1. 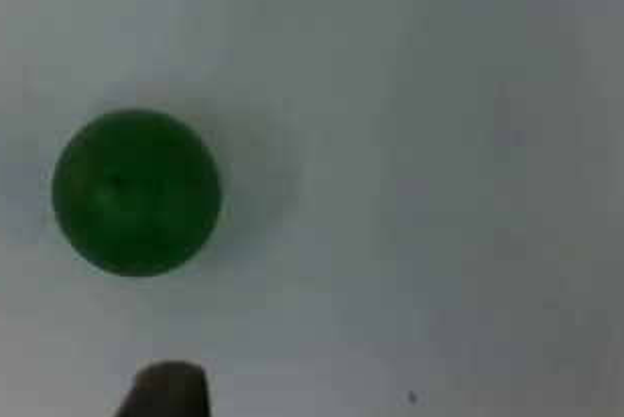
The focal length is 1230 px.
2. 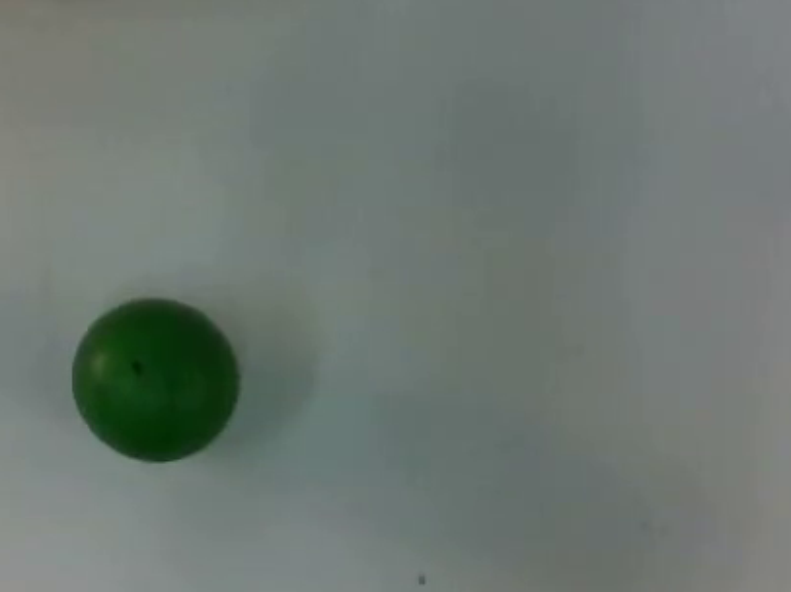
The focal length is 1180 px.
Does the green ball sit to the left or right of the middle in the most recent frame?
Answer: left
